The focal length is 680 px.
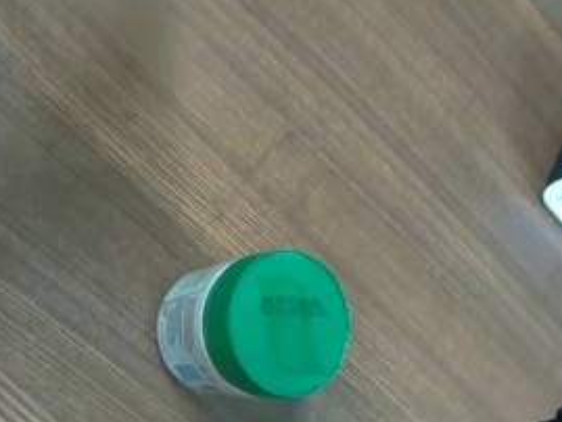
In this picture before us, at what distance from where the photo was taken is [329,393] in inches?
16.16

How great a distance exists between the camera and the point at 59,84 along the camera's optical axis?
1.172ft

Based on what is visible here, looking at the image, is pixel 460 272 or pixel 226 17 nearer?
pixel 226 17

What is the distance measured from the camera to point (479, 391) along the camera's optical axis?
478mm

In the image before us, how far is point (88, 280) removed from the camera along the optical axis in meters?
0.345

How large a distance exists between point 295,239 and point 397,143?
0.117 m

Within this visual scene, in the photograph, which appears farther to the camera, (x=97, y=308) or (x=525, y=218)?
(x=525, y=218)

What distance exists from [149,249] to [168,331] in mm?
48

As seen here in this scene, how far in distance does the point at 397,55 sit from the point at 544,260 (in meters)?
0.197

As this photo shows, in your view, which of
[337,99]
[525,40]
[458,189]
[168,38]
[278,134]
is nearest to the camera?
[168,38]

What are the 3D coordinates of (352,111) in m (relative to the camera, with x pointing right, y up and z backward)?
(0.047, 0.068, -0.468)

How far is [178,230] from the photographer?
0.378m

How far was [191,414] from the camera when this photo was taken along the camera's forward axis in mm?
360

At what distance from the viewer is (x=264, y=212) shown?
411 millimetres

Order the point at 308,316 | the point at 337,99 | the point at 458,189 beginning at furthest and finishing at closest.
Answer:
1. the point at 458,189
2. the point at 337,99
3. the point at 308,316

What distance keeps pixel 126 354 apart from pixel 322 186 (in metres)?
0.167

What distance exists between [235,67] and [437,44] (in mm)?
186

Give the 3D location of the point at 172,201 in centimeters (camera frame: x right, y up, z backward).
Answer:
(-6.2, 0.5, -38.0)

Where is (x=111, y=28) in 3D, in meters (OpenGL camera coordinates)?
(-0.097, 0.105, -0.381)

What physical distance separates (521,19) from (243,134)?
310 mm

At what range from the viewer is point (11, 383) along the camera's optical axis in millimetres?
314

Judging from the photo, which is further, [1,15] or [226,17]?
[226,17]

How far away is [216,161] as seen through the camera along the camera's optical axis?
0.401 meters
